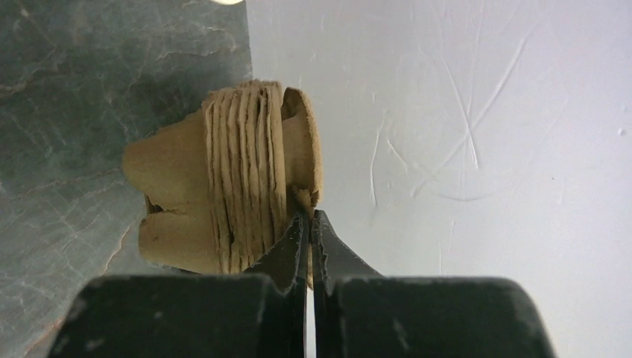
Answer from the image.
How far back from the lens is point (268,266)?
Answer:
Somewhere near 3.3 in.
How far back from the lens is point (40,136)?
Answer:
Somewhere near 7.3 in.
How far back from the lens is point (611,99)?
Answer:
Somewhere near 11.4 in.
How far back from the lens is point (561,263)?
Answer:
Somewhere near 14.0 in.
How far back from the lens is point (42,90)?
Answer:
Somewhere near 7.2 in.
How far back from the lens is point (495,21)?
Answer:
Somewhere near 11.9 in.
